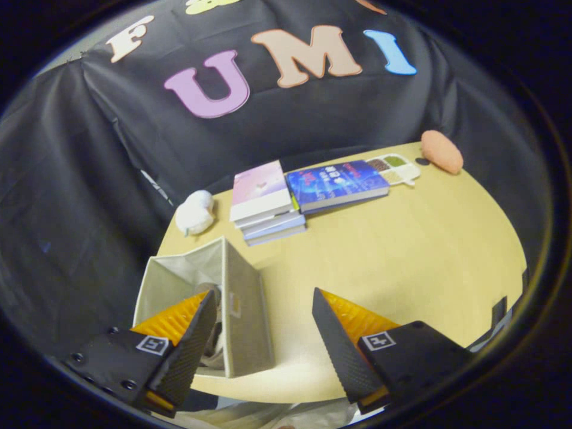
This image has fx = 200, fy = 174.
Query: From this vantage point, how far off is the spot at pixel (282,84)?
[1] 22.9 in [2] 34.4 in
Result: 1
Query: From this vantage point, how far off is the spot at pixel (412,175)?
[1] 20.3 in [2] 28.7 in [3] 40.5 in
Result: 1
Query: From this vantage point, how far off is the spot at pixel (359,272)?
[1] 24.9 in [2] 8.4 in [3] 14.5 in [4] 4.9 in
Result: 3
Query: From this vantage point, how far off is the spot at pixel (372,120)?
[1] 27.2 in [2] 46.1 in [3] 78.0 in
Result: 1
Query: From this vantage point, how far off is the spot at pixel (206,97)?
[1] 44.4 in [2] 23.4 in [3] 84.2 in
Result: 2
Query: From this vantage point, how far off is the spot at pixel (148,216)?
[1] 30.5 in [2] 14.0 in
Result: 1
